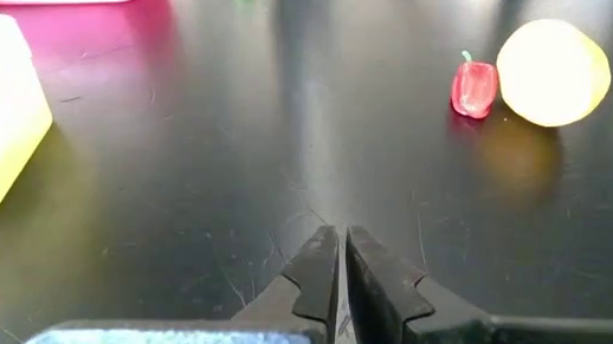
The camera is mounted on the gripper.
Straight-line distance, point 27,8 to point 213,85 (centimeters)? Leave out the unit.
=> 27.4
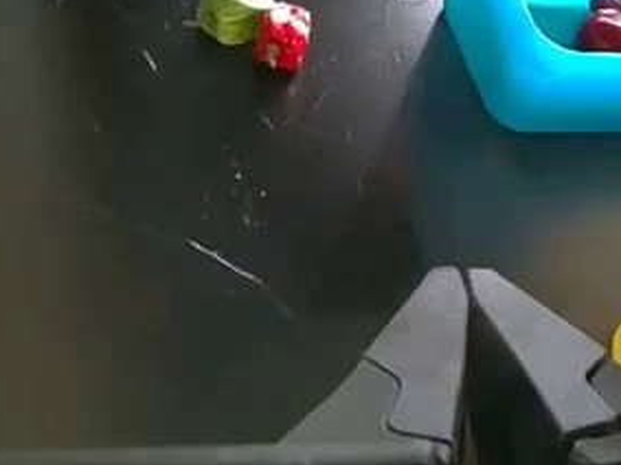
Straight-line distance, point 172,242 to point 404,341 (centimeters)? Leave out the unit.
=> 22.5
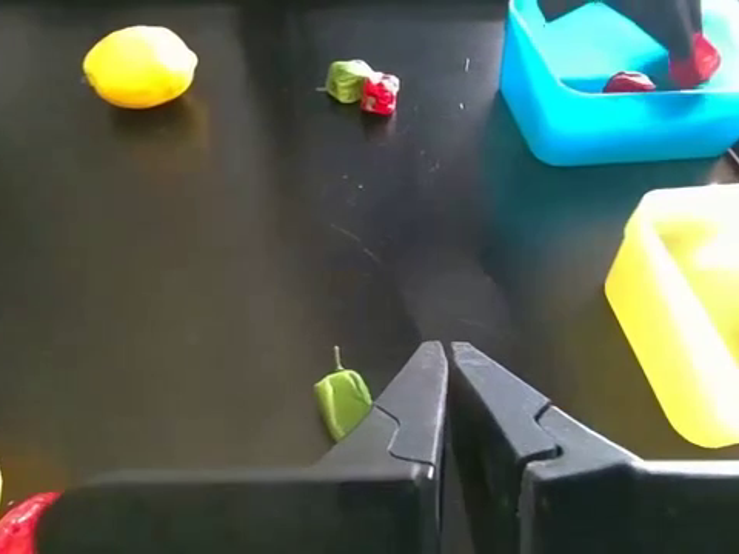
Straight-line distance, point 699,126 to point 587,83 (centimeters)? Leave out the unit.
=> 11.1
